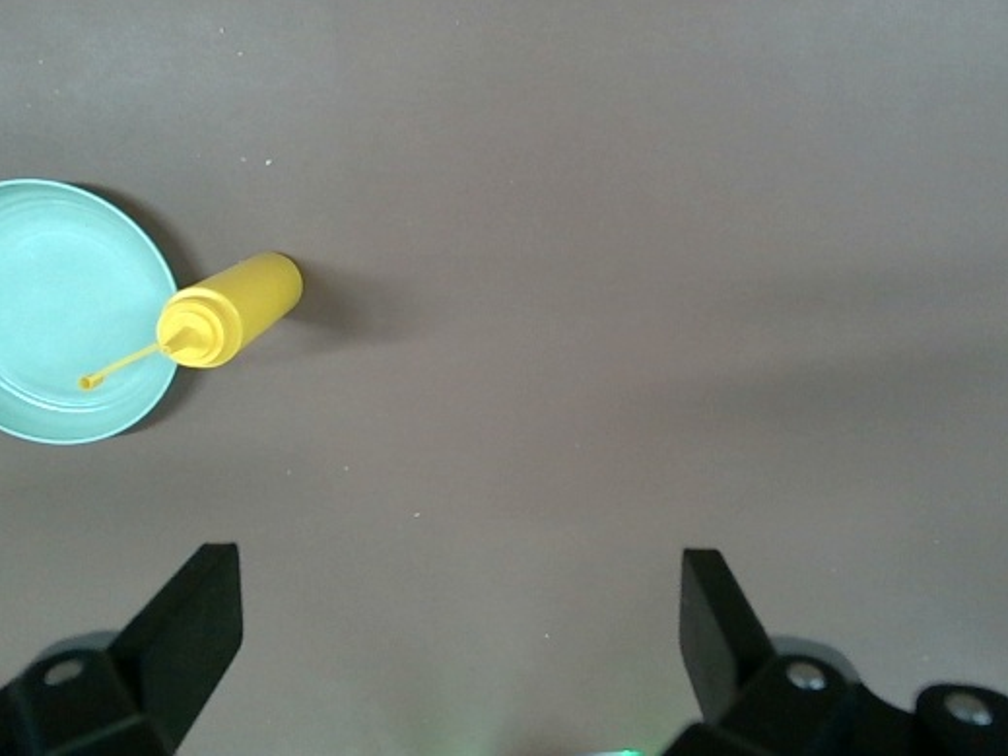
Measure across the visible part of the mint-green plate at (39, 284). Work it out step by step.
Real span ≈ 19.7 cm
Opposite edges: (39, 441), (45, 181)
Span in the image = √((45 − 39)² + (441 − 181)²) = 260 px
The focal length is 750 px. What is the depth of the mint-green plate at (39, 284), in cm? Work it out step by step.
Depth = focal length × real span / span in the image = 750 × 19.7 / 260 = 56.8 cm
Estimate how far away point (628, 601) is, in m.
0.618
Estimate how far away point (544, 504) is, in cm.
59.9
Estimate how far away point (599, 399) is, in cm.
58.1
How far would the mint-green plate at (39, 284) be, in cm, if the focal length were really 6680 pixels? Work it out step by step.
Depth = focal length × real span / span in the image = 6680 × 19.7 / 260 = 506.1 cm
